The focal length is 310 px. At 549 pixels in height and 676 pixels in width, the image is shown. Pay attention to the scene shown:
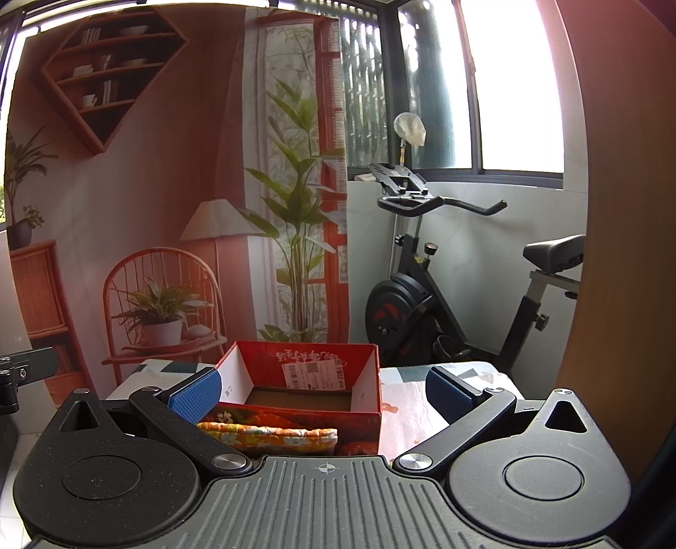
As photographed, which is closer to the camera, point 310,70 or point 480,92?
point 310,70

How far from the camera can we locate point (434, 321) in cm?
128.1

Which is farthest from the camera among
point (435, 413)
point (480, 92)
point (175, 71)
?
point (480, 92)

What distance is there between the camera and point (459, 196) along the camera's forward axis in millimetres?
1329

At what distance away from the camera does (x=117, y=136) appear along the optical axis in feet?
2.493

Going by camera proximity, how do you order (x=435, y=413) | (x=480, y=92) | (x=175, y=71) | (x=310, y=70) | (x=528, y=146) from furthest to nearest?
(x=480, y=92)
(x=528, y=146)
(x=310, y=70)
(x=175, y=71)
(x=435, y=413)

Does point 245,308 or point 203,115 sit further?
point 245,308

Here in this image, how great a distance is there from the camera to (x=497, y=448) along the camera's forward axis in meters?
0.057

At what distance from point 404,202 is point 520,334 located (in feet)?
2.047

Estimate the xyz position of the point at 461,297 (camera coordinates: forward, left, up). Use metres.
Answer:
(1.439, -0.677, -0.012)

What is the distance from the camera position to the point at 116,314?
910 mm

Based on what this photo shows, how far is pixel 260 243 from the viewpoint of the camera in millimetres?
1088

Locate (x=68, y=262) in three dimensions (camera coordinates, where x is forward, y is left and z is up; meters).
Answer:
(0.783, 0.833, 0.107)

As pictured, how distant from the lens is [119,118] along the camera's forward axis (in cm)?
74.1

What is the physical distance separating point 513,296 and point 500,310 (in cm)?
10.0

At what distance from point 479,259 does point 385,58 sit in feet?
4.870

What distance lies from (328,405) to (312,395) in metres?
0.053

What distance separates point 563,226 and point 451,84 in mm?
1095

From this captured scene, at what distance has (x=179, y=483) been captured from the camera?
0.155ft

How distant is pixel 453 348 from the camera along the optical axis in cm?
98.4

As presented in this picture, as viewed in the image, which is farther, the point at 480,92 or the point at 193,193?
the point at 480,92

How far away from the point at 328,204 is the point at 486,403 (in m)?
1.149

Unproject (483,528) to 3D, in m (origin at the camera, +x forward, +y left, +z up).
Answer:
(0.037, -0.027, -0.039)
